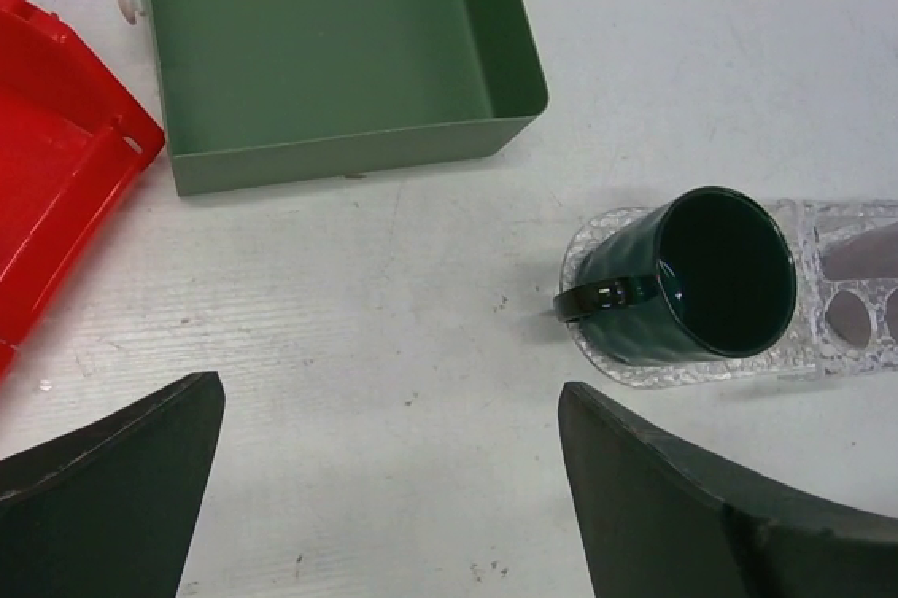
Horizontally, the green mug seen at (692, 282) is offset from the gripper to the right.
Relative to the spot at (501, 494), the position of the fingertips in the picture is higher.
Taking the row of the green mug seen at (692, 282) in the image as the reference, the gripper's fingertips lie below it.
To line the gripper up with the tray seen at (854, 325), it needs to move 250 millimeters to the right.
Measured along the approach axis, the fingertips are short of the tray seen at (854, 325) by 137 millimeters.
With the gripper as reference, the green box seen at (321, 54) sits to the left.
